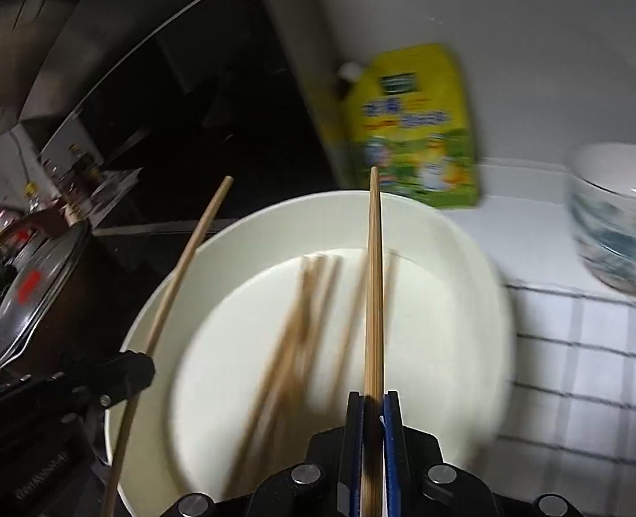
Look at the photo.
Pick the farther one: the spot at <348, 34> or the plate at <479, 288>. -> The spot at <348, 34>
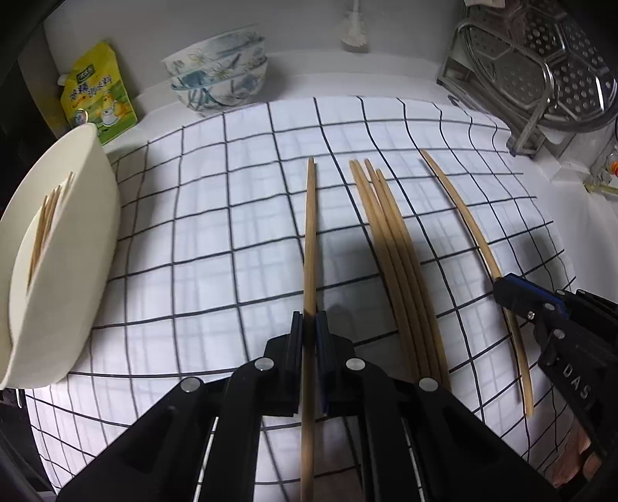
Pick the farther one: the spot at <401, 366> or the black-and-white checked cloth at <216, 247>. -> The black-and-white checked cloth at <216, 247>
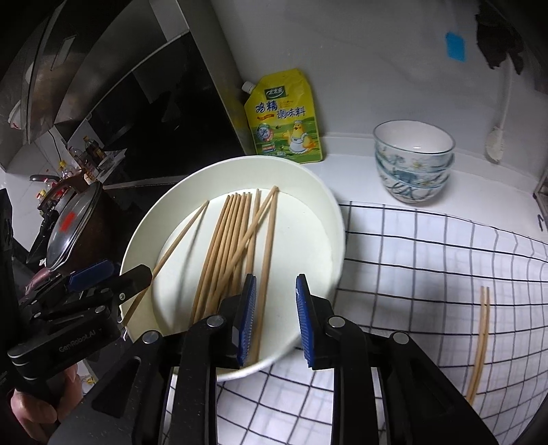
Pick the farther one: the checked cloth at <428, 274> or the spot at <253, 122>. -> The spot at <253, 122>
